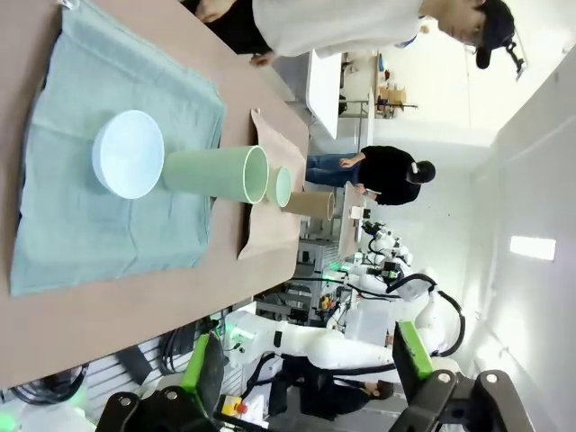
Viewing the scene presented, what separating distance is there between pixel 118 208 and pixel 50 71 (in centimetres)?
22.2

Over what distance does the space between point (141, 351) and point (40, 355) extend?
42.2 cm

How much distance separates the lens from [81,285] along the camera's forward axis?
1.324 ft

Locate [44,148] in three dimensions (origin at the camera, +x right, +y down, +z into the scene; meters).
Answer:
(-0.277, -0.087, 0.304)

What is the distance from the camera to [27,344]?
29.9 centimetres

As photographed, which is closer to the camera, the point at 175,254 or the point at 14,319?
the point at 14,319

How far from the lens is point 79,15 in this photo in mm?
295

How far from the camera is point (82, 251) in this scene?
1.245 ft

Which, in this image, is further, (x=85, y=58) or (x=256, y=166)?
(x=256, y=166)

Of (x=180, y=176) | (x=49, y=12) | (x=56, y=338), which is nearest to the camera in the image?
(x=49, y=12)

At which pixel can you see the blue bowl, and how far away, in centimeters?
(129, 153), 40.3 centimeters

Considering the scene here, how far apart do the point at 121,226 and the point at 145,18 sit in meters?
0.34

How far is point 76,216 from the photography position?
0.37m

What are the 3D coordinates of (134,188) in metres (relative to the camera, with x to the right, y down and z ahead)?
(-0.199, -0.047, 0.409)

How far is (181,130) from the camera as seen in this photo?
22.07 inches

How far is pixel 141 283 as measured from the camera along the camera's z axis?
1.802 ft

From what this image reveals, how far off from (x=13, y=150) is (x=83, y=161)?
102mm

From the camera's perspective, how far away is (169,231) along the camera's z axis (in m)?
0.55
